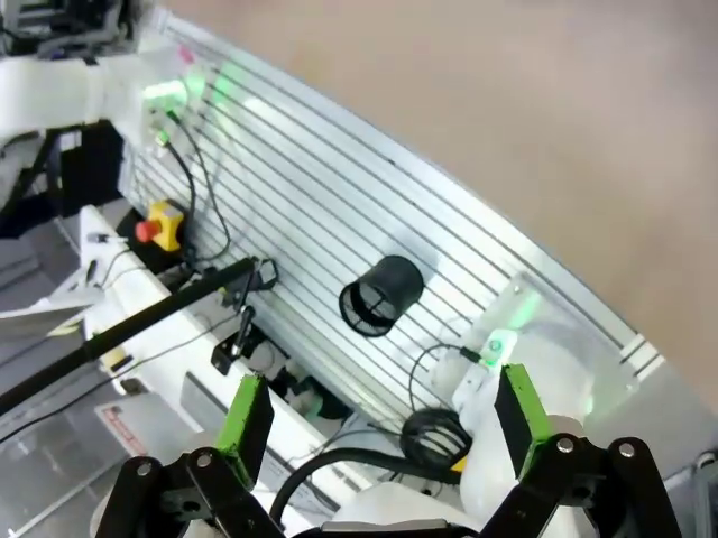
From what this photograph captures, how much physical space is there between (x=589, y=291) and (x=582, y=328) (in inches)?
1.93

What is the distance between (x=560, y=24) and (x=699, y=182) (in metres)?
0.168

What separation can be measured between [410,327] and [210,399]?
456 mm

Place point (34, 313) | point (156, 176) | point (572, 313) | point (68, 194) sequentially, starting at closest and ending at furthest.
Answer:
1. point (572, 313)
2. point (34, 313)
3. point (156, 176)
4. point (68, 194)

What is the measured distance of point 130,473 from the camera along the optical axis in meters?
0.086

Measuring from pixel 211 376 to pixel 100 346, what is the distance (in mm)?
397

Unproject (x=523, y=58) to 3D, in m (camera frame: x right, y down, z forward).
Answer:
(0.132, -0.178, 0.276)

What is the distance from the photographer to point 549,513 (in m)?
0.071

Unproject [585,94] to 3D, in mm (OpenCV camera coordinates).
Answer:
(178, -146, 263)

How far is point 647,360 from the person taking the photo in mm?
440

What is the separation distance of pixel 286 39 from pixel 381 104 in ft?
0.435

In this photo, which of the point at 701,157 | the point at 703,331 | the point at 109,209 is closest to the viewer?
the point at 701,157

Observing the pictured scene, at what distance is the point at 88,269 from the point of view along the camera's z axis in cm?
87.2

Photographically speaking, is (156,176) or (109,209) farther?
(109,209)

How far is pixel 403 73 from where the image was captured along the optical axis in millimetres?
331

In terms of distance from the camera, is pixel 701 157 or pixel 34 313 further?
pixel 34 313

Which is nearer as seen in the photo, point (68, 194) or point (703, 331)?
point (703, 331)

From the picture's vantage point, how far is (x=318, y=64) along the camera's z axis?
1.205 ft

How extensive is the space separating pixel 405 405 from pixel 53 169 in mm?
2138

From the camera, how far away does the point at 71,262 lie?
10.598ft

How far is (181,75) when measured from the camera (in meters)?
0.617

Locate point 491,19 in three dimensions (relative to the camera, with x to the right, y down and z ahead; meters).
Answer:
(0.109, -0.213, 0.274)

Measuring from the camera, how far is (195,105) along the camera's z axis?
640 millimetres
